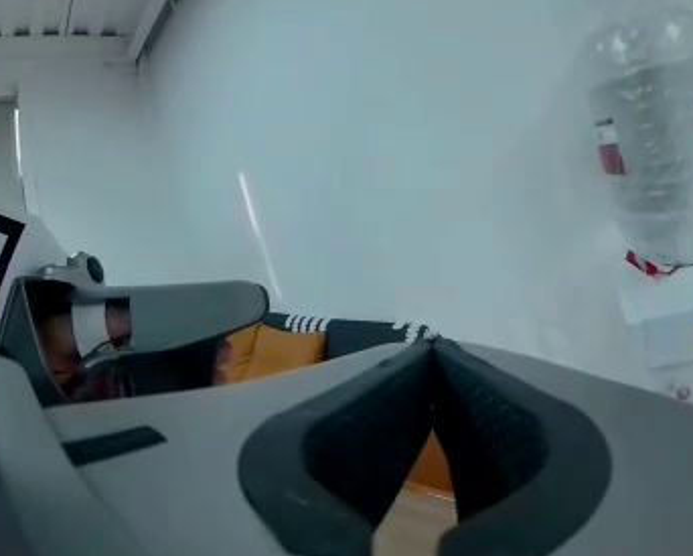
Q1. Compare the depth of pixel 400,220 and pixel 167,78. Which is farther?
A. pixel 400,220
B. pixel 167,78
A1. B

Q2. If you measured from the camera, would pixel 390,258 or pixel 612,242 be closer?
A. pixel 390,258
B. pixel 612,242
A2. B

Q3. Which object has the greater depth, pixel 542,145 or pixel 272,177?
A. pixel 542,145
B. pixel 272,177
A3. B

